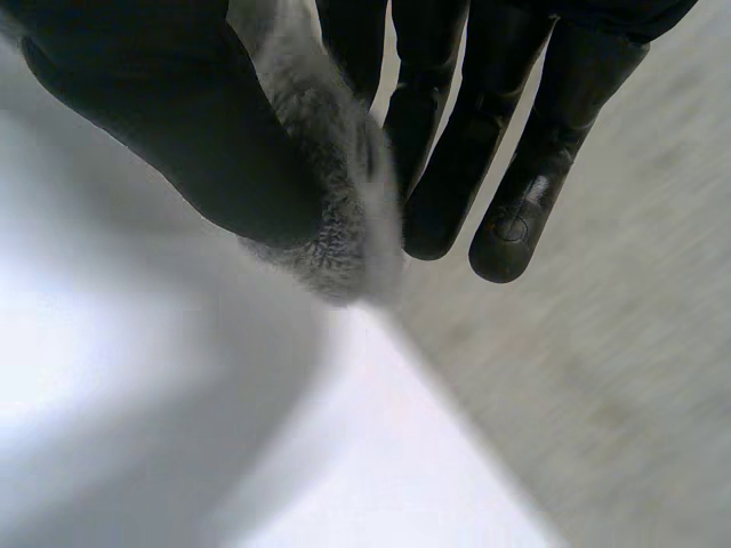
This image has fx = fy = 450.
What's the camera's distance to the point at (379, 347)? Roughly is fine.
Estimated at 23 inches.

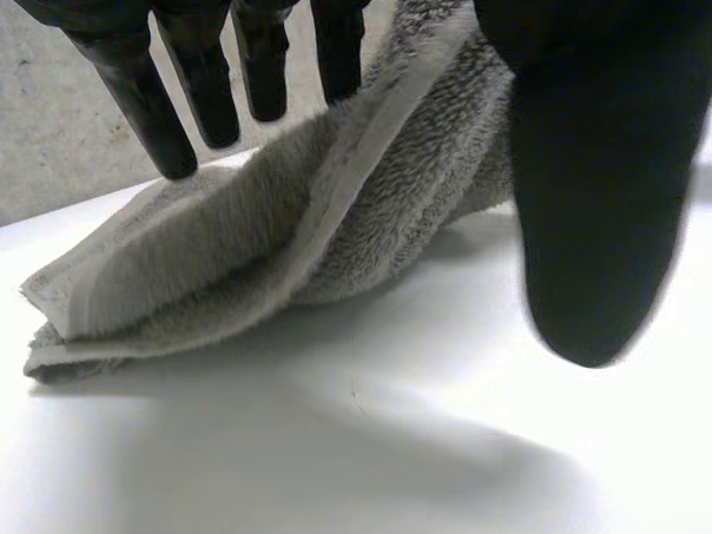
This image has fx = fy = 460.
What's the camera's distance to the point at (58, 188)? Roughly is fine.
Estimated at 22 inches.

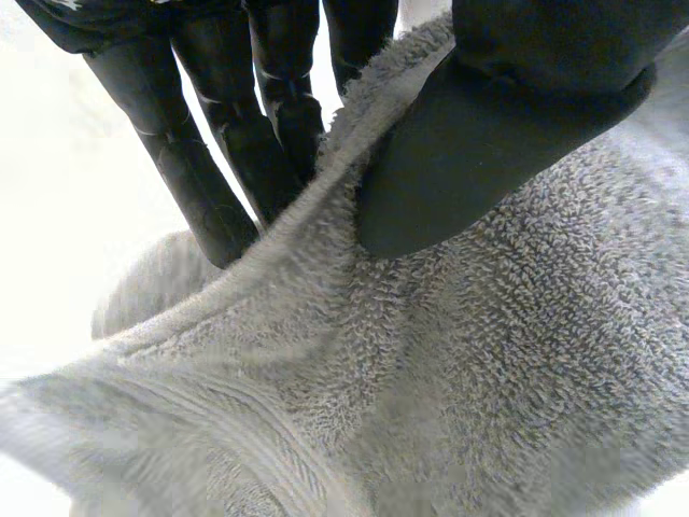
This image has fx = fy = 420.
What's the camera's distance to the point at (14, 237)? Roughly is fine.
Estimated at 25 inches.

